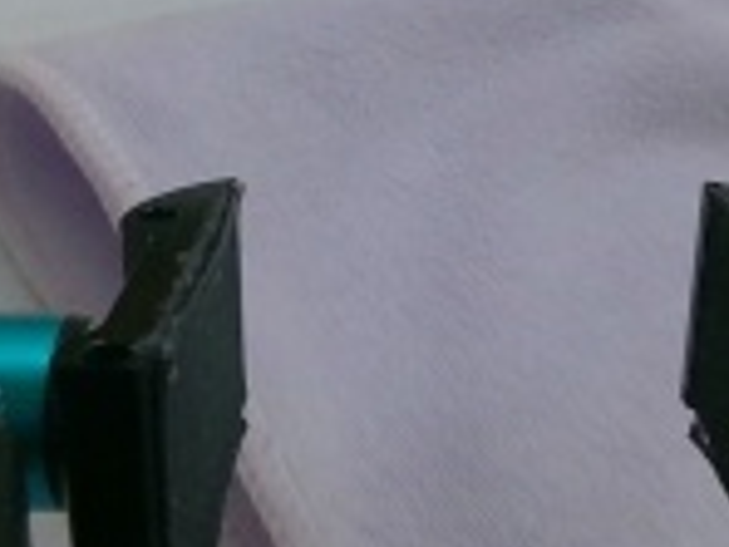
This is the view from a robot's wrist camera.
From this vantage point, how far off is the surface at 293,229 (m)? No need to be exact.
0.18 m.
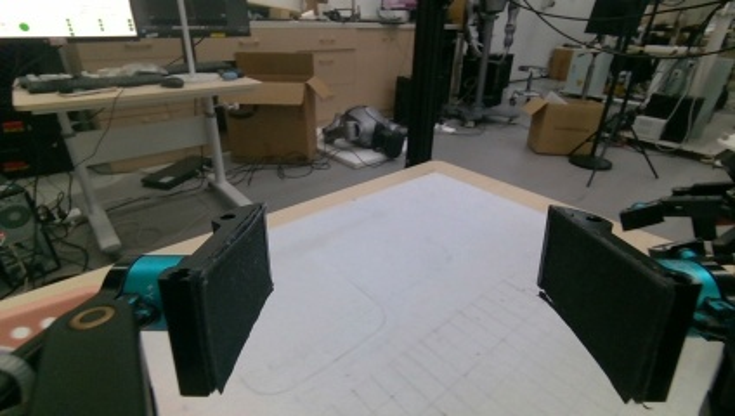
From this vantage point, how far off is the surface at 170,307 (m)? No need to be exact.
0.07 m.
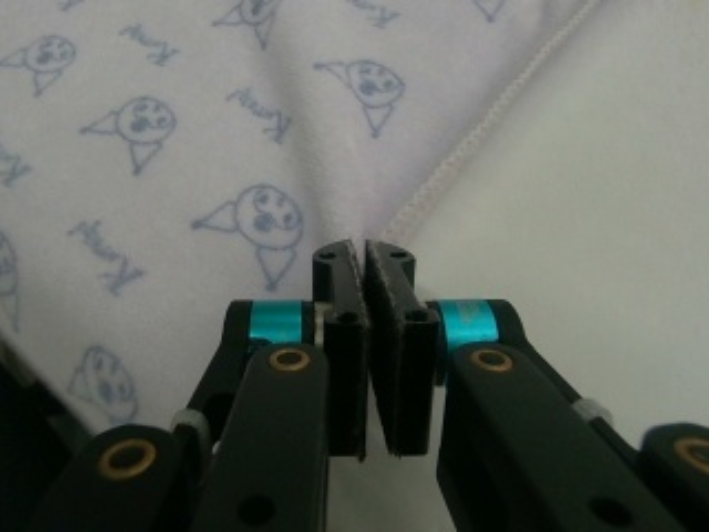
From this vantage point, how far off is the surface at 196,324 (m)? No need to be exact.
0.11 m.
